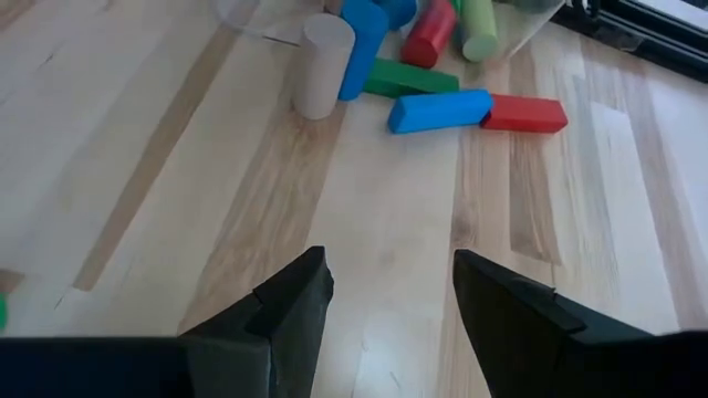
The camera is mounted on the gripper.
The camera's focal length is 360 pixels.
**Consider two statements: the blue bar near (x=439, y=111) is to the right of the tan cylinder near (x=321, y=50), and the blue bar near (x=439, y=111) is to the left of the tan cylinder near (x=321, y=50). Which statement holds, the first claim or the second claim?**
the first claim

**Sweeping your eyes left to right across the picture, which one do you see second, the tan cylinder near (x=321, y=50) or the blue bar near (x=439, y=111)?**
the blue bar

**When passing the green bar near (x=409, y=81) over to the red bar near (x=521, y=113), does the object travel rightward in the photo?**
yes

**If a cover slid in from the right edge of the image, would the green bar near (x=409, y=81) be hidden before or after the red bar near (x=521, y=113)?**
after

